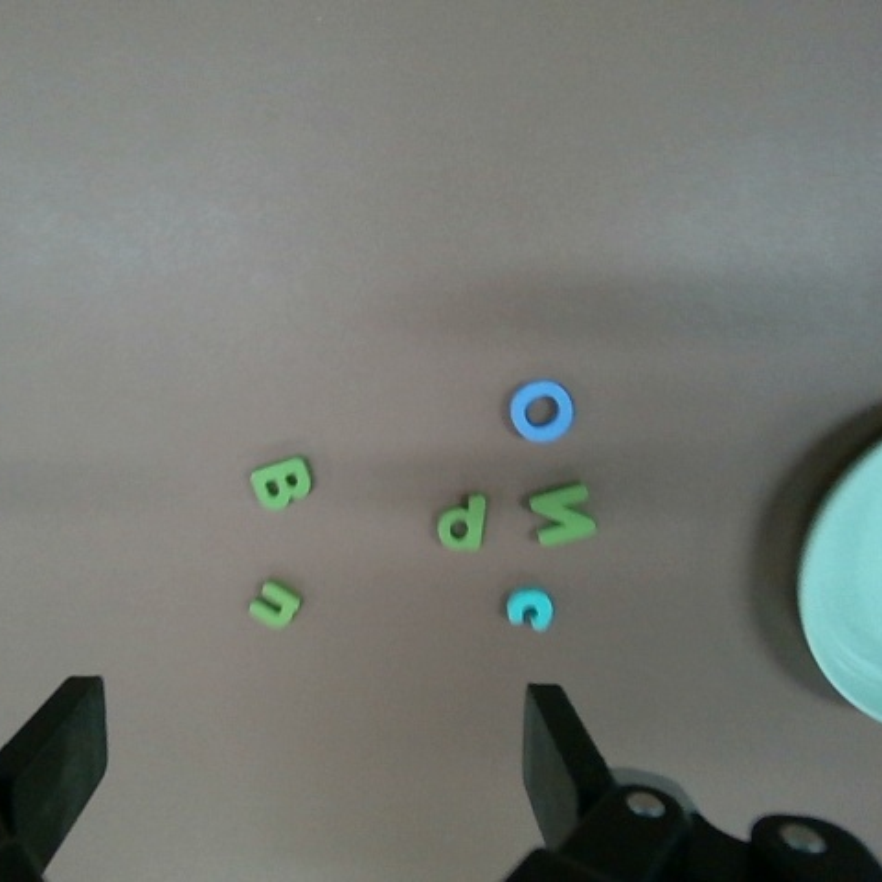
How far past the fingertips, in the pointing direction, is the small green letter at (283, 482)? No need to be exact. Don't use digits.

twenty-three centimetres

From the wrist camera, does the small green letter at (283, 482) show up left or right of the gripper?

left

